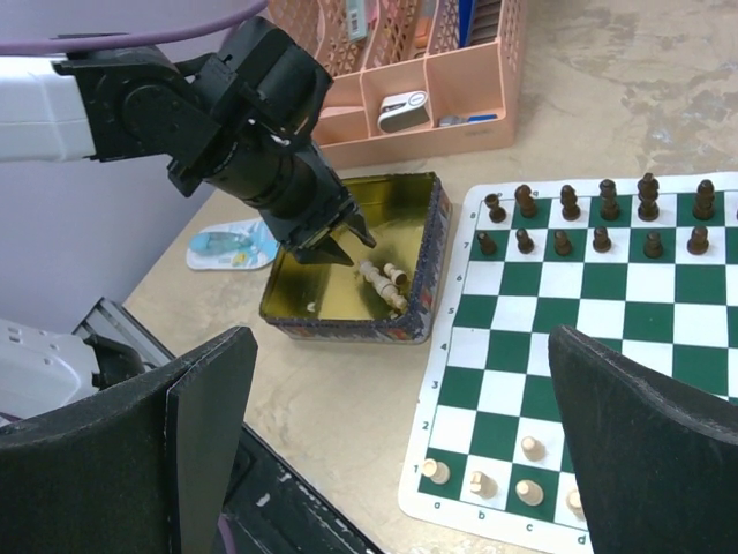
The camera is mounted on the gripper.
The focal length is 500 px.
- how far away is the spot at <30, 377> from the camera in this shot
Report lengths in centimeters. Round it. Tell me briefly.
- From the viewpoint of this photo, the spot at <30, 377> is 38 cm away.
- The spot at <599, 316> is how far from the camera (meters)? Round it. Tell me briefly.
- Along the camera's viewing axis, the spot at <599, 316> is 0.41 m out.
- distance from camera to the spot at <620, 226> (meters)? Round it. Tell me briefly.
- From the lens, the spot at <620, 226> is about 0.44 m away.
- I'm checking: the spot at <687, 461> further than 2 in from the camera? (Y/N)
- Y
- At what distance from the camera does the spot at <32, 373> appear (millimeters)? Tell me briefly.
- The spot at <32, 373> appears at a camera distance of 383 mm.
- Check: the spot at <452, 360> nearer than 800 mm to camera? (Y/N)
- Y
